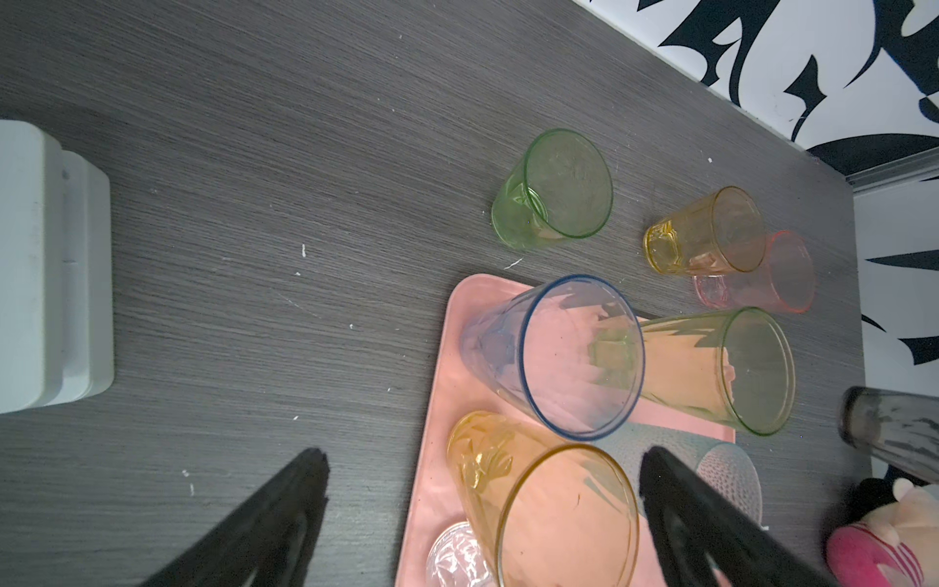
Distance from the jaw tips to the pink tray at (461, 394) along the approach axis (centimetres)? 15.7 centimeters
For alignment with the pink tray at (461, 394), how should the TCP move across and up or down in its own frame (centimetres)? 1.5 centimeters left and 12.8 centimeters down
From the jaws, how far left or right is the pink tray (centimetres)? 1.5 centimeters left
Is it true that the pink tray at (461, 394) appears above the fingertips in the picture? yes
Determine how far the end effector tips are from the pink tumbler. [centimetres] 40.6 centimeters
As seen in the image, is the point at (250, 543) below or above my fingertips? below
